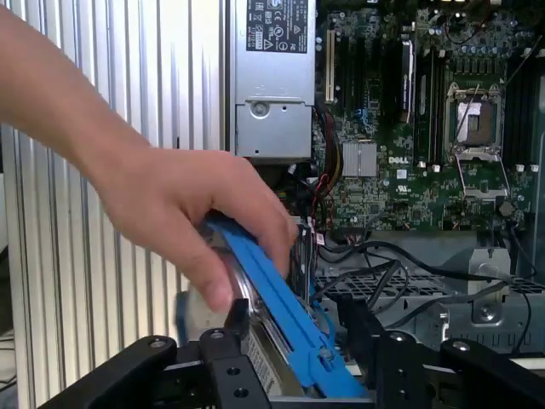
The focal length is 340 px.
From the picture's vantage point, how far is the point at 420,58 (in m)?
0.43

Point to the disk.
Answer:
(260,362)

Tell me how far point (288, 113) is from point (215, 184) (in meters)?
0.12

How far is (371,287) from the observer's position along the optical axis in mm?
389

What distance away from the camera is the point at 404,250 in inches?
18.05

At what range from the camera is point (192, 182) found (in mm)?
188

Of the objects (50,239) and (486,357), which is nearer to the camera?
(486,357)

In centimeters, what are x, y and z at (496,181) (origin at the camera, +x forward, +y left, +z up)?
(45.3, -30.4, 3.8)

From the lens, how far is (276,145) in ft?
0.94

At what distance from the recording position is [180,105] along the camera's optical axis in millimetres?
451

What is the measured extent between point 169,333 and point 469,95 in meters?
0.52

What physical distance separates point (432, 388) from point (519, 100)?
492mm

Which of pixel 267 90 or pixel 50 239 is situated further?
pixel 50 239

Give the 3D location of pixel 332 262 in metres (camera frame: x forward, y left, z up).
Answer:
(0.455, -0.082, -0.071)

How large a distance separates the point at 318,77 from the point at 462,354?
387 mm

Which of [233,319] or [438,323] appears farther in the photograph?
[438,323]

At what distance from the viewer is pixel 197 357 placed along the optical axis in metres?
0.10

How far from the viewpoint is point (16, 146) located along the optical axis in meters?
0.45
